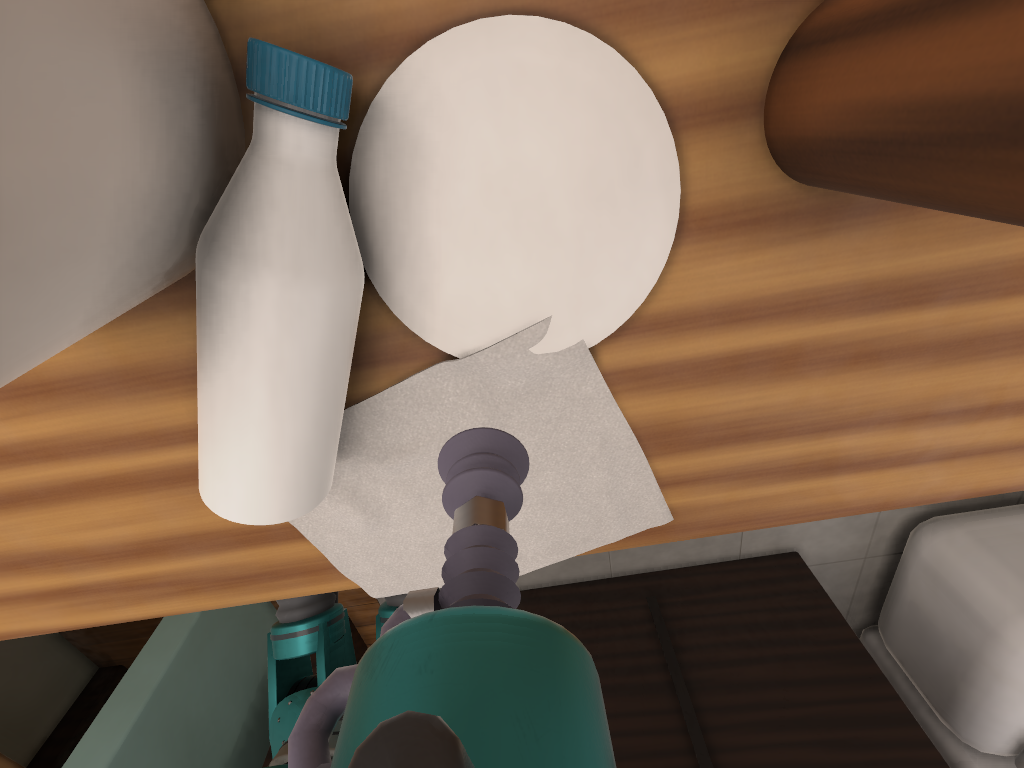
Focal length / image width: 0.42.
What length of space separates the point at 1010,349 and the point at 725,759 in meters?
1.277

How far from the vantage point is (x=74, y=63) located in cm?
12.9

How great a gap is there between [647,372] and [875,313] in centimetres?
14.7

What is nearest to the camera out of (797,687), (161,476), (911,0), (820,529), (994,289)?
(911,0)

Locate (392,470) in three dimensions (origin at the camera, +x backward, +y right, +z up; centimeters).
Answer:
(-33.8, -9.0, -6.5)

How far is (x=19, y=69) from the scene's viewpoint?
113 millimetres

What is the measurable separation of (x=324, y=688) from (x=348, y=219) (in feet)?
0.661

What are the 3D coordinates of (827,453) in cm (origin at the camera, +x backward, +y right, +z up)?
(-34.5, 24.2, -5.3)

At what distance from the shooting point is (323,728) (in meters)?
0.072

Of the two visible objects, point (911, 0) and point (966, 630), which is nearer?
point (911, 0)

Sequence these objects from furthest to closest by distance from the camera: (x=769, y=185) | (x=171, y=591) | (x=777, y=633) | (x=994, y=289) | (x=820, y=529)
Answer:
(x=820, y=529) → (x=777, y=633) → (x=171, y=591) → (x=994, y=289) → (x=769, y=185)

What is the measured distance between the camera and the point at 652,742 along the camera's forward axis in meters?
1.179

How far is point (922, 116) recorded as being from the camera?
0.479 ft

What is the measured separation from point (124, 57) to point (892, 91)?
259 mm

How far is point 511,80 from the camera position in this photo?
211 mm

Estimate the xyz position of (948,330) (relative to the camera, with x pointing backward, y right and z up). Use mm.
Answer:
(-296, 287, 35)

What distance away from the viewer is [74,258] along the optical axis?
0.142 meters

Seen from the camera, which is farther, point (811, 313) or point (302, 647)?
point (302, 647)

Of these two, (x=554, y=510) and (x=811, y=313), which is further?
(x=554, y=510)

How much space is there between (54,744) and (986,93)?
260.2 cm

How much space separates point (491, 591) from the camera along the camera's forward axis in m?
0.084

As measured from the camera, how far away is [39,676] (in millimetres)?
1589

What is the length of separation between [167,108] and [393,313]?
137 mm
